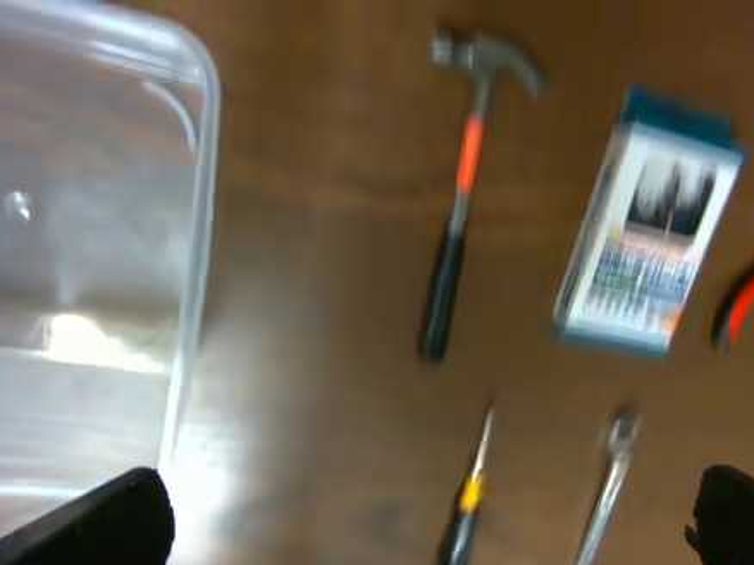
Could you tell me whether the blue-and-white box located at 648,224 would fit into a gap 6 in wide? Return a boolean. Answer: true
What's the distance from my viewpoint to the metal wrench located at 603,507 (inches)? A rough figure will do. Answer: 16 in
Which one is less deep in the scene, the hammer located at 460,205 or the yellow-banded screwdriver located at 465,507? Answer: the hammer
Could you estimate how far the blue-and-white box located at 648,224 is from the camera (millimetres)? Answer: 325 mm
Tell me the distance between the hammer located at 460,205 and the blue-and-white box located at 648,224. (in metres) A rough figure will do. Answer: 0.11 m
